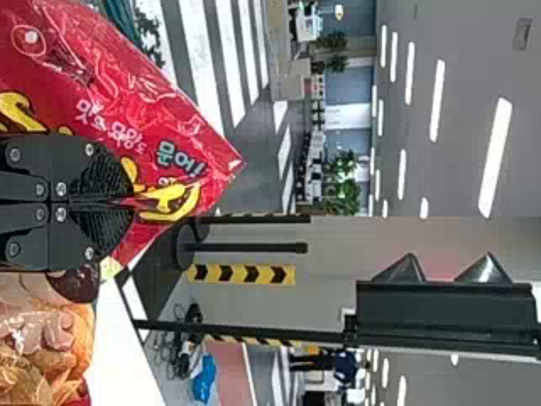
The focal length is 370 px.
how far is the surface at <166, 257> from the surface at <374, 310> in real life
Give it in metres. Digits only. 1.35
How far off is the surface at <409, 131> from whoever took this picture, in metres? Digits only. 8.04
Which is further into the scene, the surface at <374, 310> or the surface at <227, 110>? surface at <227, 110>
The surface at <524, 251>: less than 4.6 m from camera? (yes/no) Yes.
